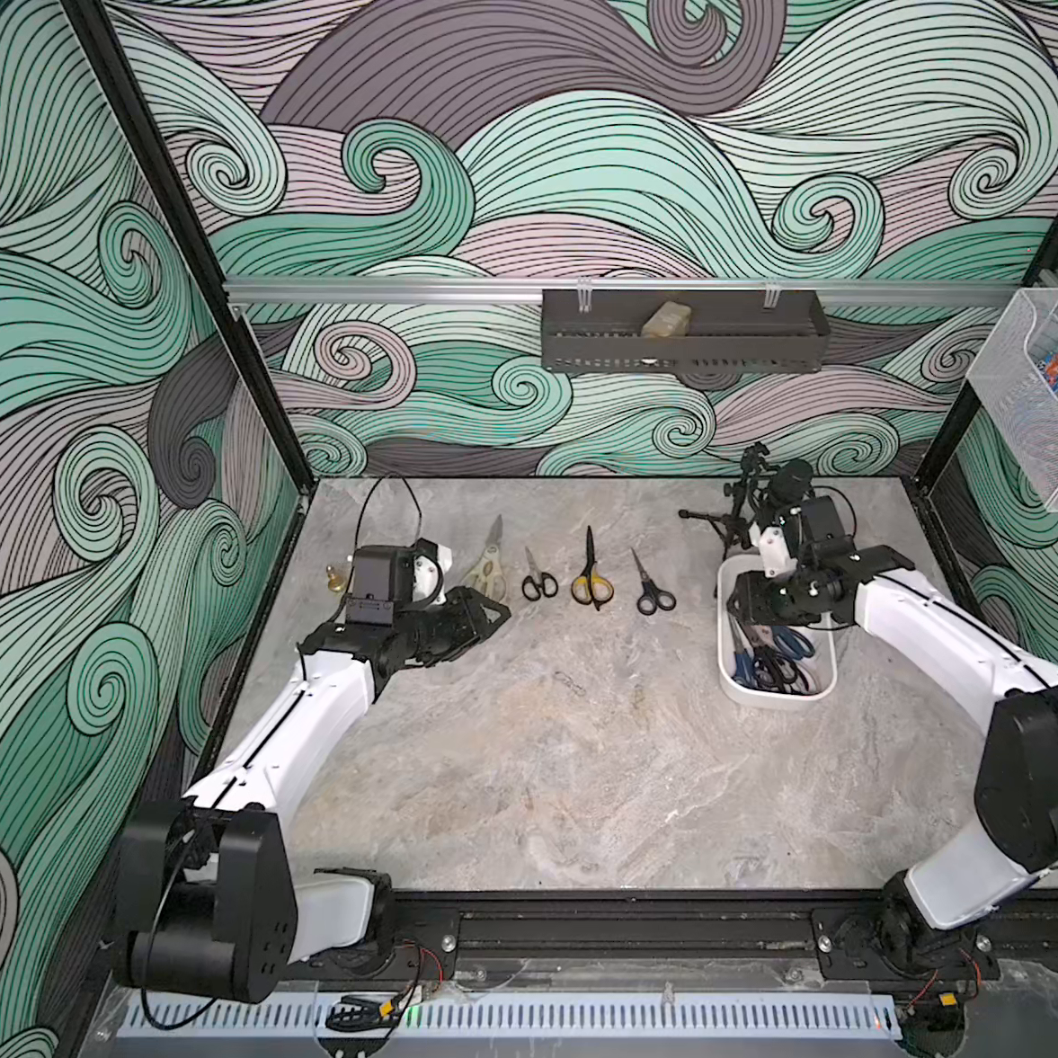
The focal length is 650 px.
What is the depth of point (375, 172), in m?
0.860
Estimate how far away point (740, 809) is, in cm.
84.9
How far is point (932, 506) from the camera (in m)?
1.266
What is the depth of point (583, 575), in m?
1.084
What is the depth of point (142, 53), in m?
0.756
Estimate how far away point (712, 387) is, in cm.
113.2
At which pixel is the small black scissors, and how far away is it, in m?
(537, 585), 1.082 m
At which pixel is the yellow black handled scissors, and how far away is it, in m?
(591, 584), 1.073 m
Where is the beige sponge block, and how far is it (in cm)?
(670, 319), 92.7 cm
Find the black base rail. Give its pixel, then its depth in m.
(1042, 941), 0.762 m
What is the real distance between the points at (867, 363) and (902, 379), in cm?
7.9
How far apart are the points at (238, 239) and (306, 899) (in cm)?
86.5
